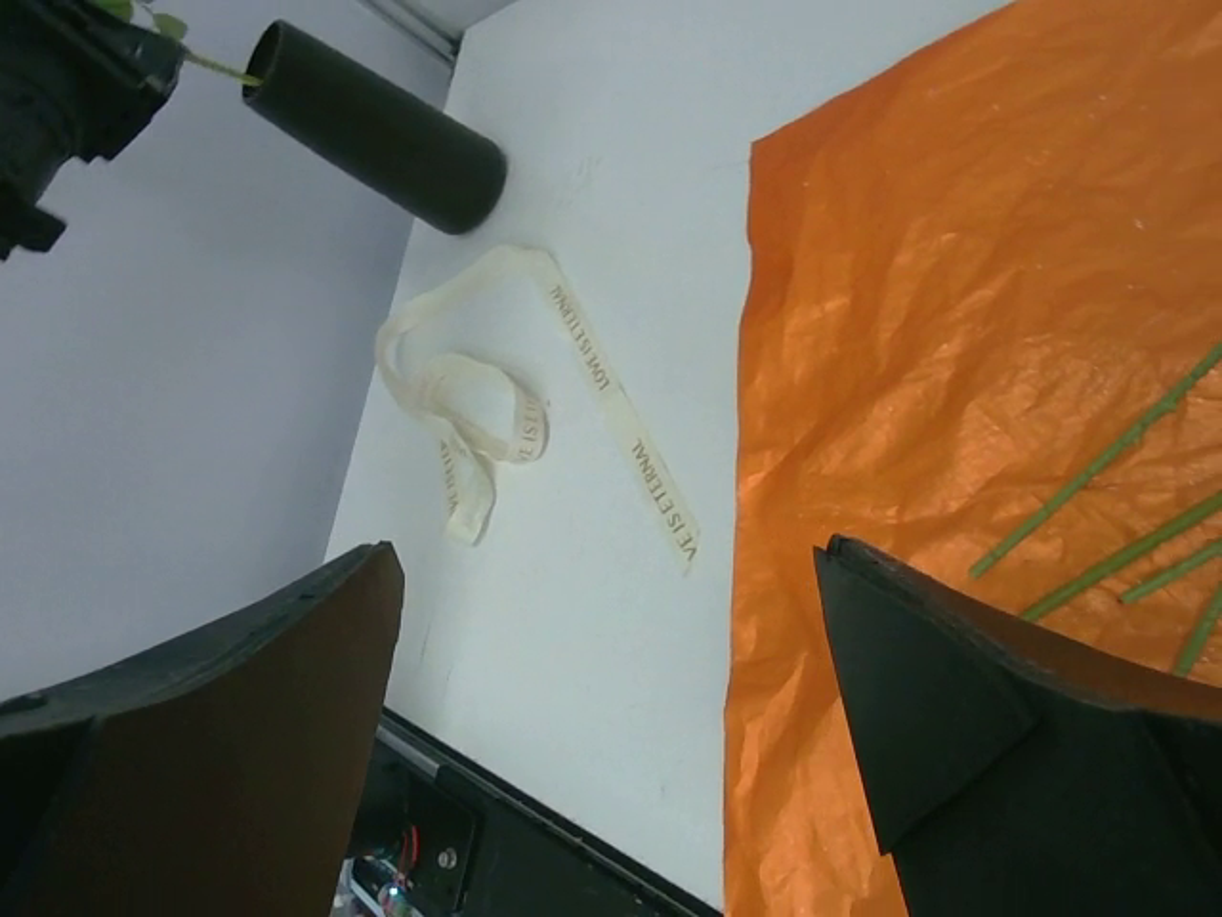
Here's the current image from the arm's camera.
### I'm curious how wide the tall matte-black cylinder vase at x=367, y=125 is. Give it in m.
My estimate is 0.08m.

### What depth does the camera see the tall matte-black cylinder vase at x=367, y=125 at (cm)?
It's 60cm away.

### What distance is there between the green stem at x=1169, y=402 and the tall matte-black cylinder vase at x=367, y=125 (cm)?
About 58cm.

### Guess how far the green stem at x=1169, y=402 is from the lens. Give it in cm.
I'd say 30cm.

